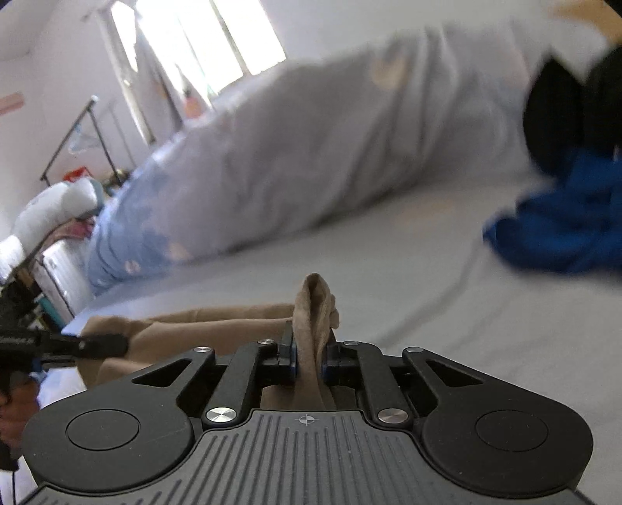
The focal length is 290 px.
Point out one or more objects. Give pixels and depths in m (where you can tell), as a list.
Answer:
- clothes rack [69,134]
- rolled pale duvet [311,155]: 0.480 m

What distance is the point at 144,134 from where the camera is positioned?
1267 millimetres

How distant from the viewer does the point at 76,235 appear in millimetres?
994

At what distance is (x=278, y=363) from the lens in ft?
0.29

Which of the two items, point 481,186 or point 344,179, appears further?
point 344,179

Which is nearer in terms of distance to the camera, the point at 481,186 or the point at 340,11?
the point at 481,186

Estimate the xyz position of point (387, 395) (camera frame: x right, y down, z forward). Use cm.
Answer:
(1.9, 3.3, 6.3)

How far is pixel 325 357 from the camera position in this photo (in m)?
0.10

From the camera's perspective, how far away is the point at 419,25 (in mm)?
725

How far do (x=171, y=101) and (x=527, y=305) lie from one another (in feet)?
4.55

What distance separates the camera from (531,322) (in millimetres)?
162

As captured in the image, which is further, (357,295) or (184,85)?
(184,85)

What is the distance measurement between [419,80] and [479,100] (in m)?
0.11

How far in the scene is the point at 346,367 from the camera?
0.09 m

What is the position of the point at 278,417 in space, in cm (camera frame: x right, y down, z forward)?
(-0.6, 3.5, 5.6)

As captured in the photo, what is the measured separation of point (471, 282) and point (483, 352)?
8.3 centimetres

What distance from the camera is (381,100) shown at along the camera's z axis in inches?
17.07

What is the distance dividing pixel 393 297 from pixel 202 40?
4.597 ft
